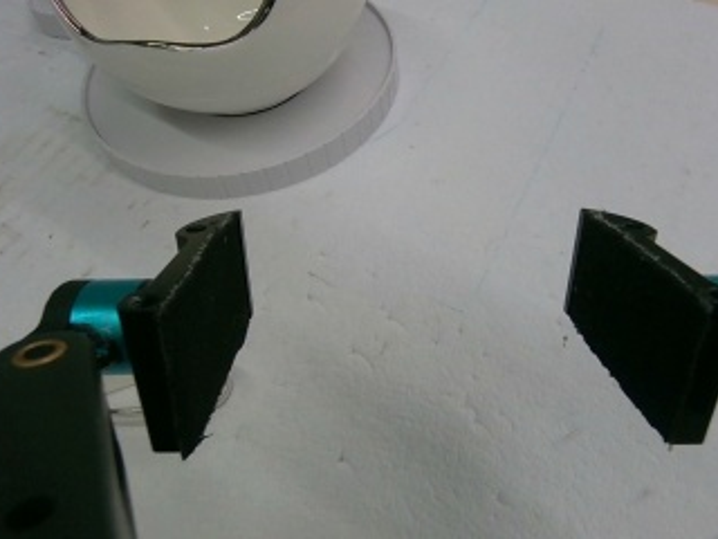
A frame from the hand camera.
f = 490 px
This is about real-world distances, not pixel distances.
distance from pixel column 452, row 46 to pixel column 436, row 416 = 20.7 cm
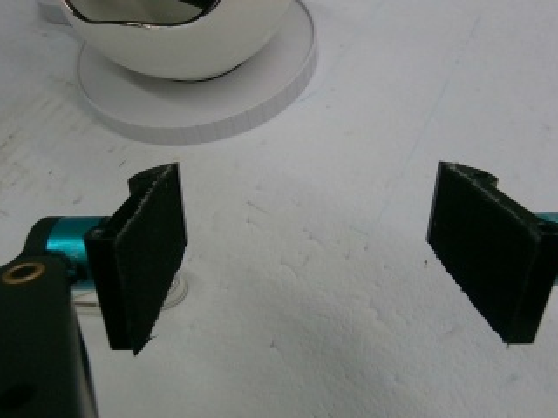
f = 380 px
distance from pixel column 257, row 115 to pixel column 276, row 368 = 14.2 cm
